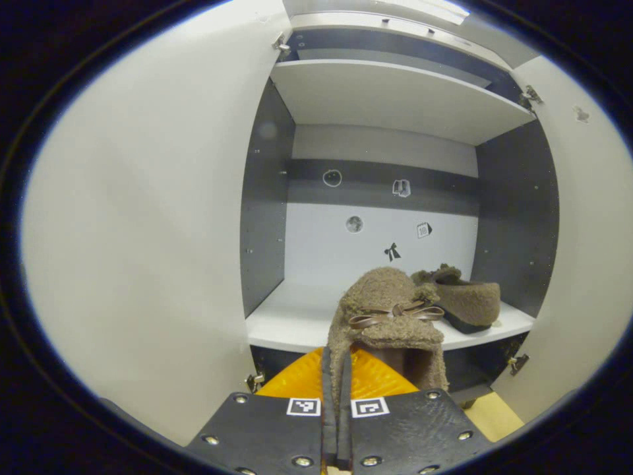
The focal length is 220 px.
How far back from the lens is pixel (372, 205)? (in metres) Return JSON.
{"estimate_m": 0.479}
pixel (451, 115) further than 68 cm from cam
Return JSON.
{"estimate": false}
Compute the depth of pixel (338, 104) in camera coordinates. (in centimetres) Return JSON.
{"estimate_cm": 36.1}
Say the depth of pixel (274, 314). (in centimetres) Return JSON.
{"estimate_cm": 31.1}
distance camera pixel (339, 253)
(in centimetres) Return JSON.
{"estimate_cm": 50.0}
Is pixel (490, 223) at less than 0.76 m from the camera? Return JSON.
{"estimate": true}
